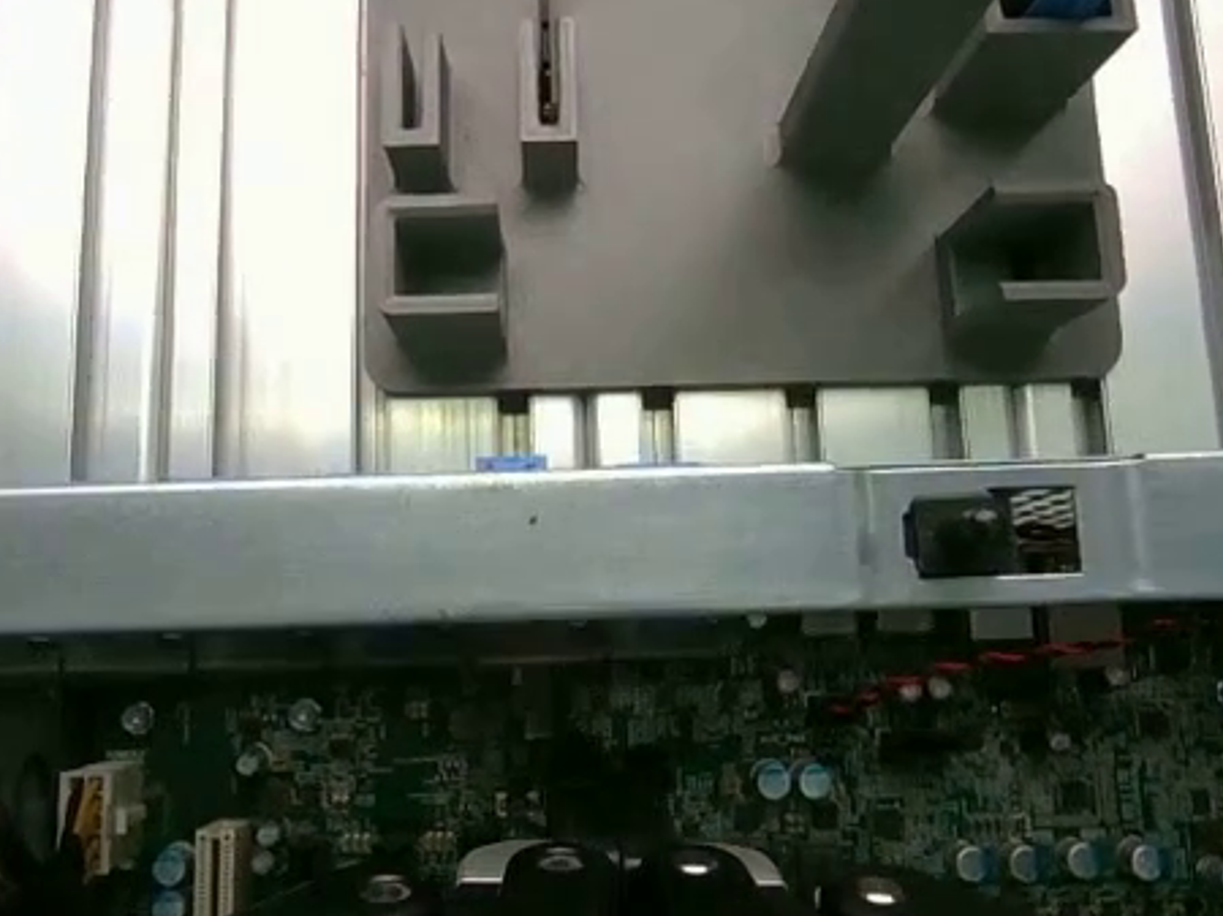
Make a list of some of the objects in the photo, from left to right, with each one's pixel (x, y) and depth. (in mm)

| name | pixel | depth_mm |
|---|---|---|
| silver metal bar | [422, 436] | 300 |
| silver metal bar | [555, 422] | 300 |
| silver metal bar | [618, 419] | 299 |
| silver metal bar | [710, 428] | 298 |
| silver metal bar | [854, 425] | 297 |

